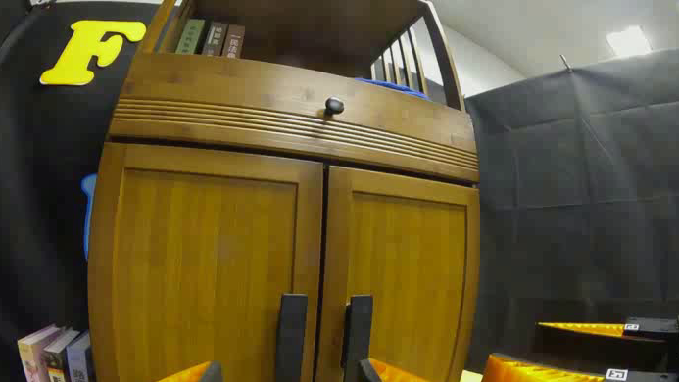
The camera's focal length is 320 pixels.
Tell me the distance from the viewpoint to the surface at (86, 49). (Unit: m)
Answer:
0.637m
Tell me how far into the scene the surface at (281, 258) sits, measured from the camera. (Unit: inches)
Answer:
14.5in
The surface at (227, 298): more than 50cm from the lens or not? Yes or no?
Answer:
No
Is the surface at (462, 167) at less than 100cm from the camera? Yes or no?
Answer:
Yes
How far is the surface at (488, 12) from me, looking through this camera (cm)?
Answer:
172.5cm
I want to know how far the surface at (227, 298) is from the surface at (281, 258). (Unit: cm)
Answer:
8.7cm
